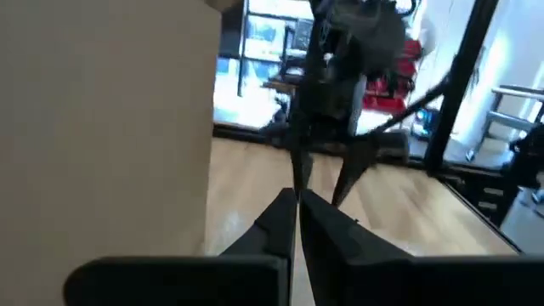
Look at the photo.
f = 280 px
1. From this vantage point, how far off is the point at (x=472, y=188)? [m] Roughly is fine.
Approximately 0.74 meters.
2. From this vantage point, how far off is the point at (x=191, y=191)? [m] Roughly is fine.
Approximately 0.27 meters.
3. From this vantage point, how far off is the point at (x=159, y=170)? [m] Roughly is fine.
Approximately 0.20 meters.
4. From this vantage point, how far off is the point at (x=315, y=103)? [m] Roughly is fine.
Approximately 0.30 meters.
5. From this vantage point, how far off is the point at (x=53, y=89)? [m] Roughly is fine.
Approximately 0.11 meters.
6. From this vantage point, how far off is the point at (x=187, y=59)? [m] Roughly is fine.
Approximately 0.21 meters.
